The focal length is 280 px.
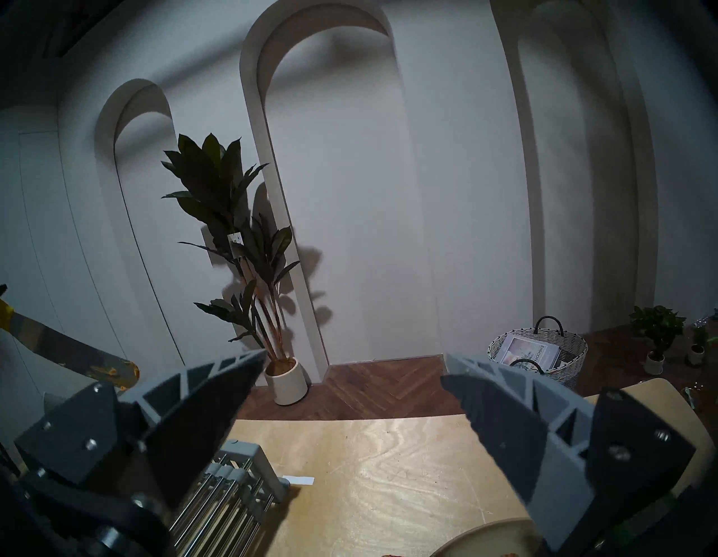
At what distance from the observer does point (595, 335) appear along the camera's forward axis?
1.52m

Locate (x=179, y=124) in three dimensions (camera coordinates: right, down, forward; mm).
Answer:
(-1007, -886, 1389)

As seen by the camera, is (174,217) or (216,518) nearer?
(216,518)

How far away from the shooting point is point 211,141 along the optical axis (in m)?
1.10

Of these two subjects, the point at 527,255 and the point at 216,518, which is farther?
the point at 527,255

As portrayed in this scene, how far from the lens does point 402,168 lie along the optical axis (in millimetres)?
1466

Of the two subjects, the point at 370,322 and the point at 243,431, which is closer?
the point at 243,431

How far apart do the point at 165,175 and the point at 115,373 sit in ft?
6.40

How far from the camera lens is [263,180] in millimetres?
1415

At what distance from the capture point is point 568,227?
4.611ft

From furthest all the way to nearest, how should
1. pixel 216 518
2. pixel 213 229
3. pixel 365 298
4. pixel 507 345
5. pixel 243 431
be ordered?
pixel 365 298 → pixel 213 229 → pixel 507 345 → pixel 243 431 → pixel 216 518

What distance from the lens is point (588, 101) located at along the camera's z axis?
118.2 centimetres

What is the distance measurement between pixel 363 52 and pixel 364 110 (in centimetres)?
31.8

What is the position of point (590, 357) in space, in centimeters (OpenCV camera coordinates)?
(134.5, 44.5, 136.6)

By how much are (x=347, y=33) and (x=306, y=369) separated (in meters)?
1.99

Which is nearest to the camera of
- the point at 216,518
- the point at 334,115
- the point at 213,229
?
the point at 216,518

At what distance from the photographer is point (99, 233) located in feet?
5.58

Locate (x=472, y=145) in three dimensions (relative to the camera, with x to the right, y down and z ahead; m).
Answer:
(0.550, -0.629, 1.211)

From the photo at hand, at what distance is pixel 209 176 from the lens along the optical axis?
1.19 metres

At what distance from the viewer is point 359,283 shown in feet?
5.61

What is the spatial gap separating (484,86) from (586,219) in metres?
0.94

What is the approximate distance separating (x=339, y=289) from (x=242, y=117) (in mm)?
1119

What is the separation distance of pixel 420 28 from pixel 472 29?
242mm
